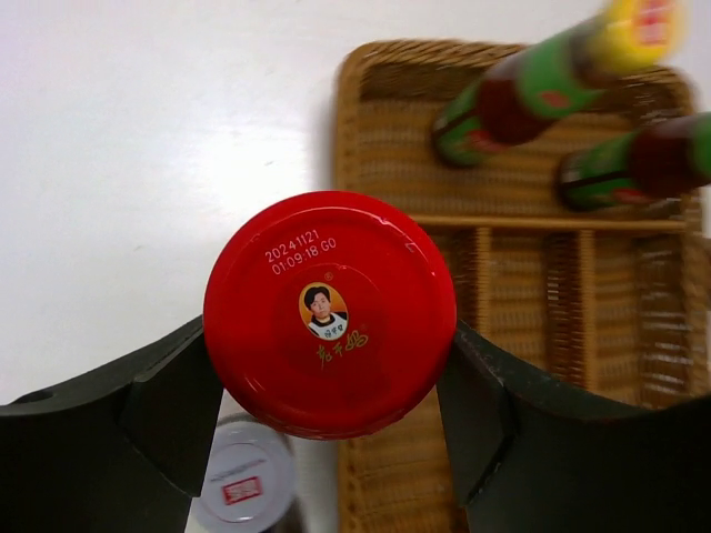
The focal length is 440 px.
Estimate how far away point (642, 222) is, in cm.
33.0
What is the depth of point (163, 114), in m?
0.328
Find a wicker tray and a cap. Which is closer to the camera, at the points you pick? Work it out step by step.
Wicker tray: pixel (603, 324), depth ≈ 38.3 cm
Cap: pixel (329, 317), depth ≈ 11.0 cm
Depths: 11.0 < 38.3
Closer to the camera: cap
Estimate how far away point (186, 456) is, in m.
0.108
